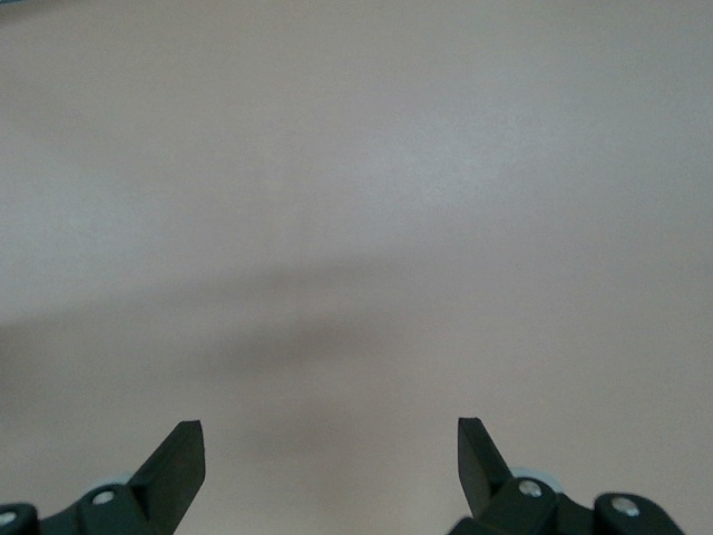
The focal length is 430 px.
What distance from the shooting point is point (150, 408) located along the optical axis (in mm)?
637

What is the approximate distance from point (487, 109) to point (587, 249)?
0.739 ft

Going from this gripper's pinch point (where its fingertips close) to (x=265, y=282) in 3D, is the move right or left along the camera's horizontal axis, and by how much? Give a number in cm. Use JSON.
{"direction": "left", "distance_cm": 11.9}

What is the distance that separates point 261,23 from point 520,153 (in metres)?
0.374

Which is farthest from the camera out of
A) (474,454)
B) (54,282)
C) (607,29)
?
(54,282)

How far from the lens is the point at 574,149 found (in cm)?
54.9

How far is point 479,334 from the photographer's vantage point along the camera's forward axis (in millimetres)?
591

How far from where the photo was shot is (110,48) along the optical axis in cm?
56.7

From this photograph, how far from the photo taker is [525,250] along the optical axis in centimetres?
57.2

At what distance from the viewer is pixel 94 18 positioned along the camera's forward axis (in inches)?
22.14

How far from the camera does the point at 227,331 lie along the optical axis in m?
0.612

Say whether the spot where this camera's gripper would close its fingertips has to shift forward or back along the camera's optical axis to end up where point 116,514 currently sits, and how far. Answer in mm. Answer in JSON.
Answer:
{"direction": "back", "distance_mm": 66}

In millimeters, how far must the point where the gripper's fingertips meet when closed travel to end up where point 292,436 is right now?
508

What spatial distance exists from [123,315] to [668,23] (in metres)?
0.813

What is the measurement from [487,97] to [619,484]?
0.568 metres

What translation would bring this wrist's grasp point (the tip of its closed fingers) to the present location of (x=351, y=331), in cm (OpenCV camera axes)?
(0.0, 2.7, 43.8)

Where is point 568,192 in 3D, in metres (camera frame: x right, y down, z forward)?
(0.272, -0.100, 0.557)

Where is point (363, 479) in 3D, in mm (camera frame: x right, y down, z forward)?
(6, 311, 633)

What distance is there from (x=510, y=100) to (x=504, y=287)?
9.48 inches

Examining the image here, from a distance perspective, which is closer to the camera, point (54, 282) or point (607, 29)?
point (607, 29)

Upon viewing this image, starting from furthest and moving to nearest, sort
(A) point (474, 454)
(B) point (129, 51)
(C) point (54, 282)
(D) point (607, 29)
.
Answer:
1. (C) point (54, 282)
2. (B) point (129, 51)
3. (D) point (607, 29)
4. (A) point (474, 454)

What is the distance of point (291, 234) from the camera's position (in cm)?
58.8

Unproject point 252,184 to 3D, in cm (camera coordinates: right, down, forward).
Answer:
(-14.4, -11.4, 58.1)

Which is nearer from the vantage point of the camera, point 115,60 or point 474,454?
point 474,454

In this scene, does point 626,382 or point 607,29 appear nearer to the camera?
point 607,29

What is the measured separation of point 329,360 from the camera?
61.0cm

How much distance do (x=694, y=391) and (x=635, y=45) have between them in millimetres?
463
